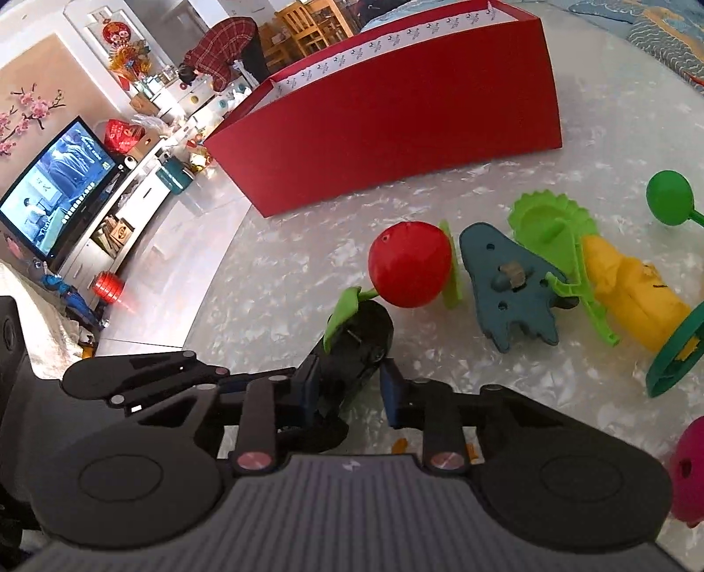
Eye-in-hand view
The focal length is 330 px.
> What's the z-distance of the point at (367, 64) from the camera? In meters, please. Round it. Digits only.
0.19
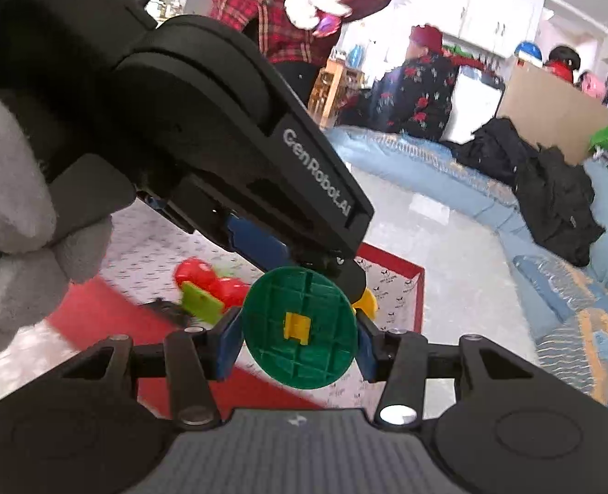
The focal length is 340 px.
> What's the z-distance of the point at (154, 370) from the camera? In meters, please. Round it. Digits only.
0.08
